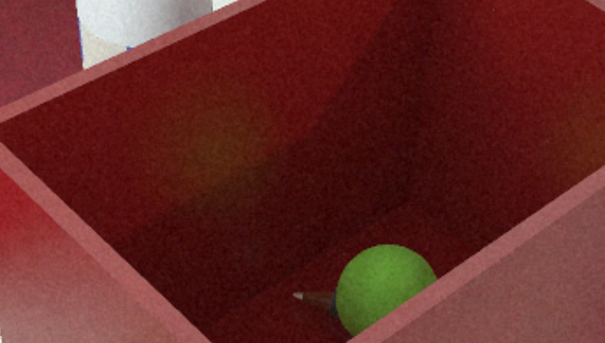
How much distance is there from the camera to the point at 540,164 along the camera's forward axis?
2.338ft

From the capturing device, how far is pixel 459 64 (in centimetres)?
72.9

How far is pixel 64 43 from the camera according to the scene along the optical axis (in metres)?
2.410

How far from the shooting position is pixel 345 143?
738 millimetres

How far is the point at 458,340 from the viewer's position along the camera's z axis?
0.512m

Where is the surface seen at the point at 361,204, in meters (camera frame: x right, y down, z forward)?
(0.037, 0.021, 0.790)

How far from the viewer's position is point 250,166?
0.685m

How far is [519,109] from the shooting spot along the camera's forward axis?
2.317 ft

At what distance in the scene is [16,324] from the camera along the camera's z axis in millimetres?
605

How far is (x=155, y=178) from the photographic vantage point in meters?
0.636
